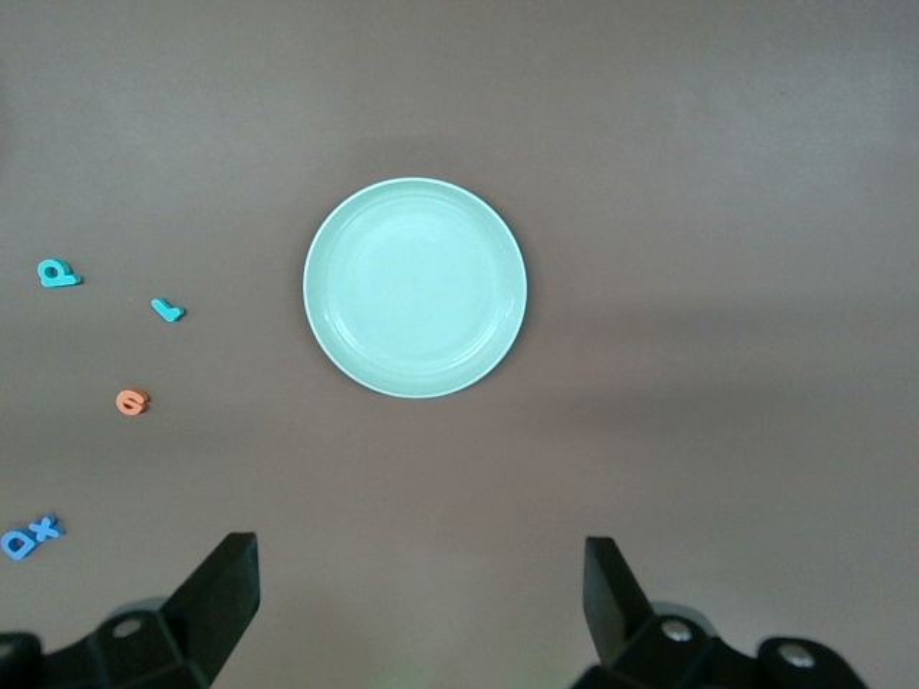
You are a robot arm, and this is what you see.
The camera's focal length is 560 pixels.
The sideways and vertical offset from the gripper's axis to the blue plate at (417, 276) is 2.8 cm to the left and 8.3 cm up.
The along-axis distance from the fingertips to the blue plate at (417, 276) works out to 35.9 cm.
